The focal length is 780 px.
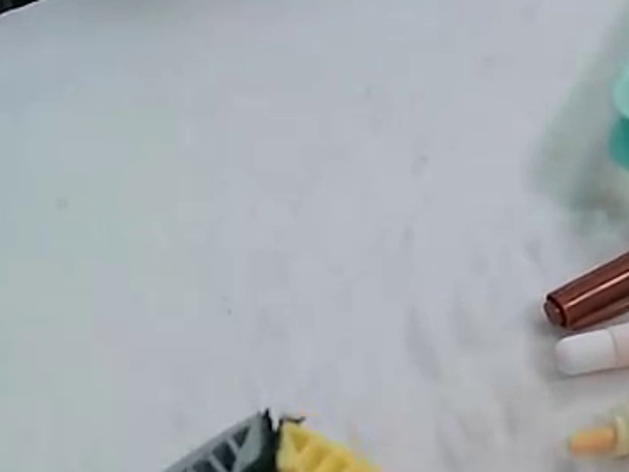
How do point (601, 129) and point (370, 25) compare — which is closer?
point (601, 129)

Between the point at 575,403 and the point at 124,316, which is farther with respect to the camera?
the point at 124,316

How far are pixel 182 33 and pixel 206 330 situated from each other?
18.9 cm

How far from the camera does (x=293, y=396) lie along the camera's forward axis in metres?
0.237

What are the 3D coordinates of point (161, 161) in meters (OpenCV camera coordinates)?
(-0.064, -0.031, 0.334)

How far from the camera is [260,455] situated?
123 millimetres

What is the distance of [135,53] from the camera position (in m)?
0.397

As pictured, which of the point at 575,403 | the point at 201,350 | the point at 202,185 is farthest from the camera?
the point at 202,185

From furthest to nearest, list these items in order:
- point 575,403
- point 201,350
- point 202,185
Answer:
point 202,185
point 201,350
point 575,403

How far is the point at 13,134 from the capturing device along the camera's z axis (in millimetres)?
375

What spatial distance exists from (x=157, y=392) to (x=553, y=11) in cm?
22.5

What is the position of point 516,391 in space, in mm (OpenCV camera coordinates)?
(57, 44, 219)

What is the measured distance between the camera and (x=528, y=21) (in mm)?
337

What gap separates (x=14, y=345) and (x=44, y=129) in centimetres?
12.6

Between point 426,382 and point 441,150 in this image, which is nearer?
point 426,382

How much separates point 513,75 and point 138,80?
0.571 ft

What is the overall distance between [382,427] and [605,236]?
0.095 metres

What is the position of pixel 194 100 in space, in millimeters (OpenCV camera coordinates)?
(-54, -60, 358)

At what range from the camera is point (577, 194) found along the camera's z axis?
10.44 inches

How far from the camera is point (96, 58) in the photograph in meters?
0.403

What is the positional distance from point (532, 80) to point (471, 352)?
0.423ft

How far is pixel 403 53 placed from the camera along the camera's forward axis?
0.344 m

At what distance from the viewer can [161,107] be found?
361 mm
